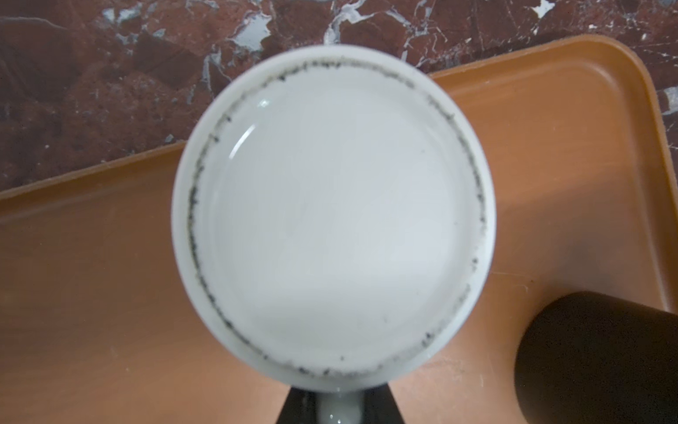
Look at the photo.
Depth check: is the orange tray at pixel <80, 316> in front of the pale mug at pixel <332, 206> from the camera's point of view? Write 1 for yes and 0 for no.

0

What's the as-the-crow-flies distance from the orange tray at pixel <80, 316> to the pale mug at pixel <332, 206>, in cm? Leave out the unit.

15.8

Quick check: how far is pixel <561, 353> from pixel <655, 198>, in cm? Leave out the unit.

9.8

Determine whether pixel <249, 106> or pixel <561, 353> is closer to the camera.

pixel <249, 106>

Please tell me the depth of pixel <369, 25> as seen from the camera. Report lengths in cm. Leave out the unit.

15.7

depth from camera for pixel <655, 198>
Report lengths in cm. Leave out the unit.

15.6

